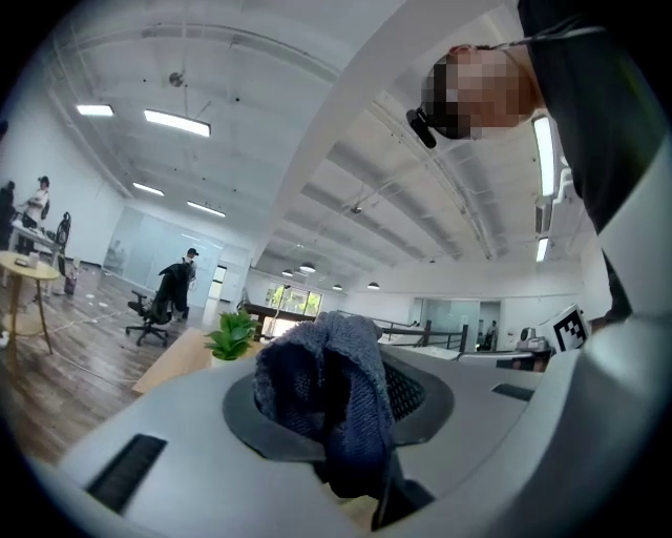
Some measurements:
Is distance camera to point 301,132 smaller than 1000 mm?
no

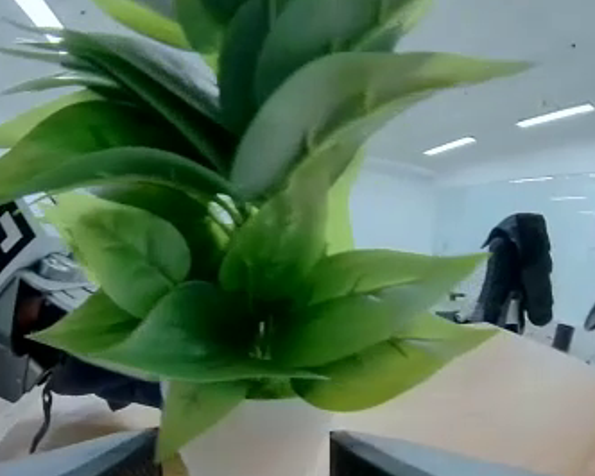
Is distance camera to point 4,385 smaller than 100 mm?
no

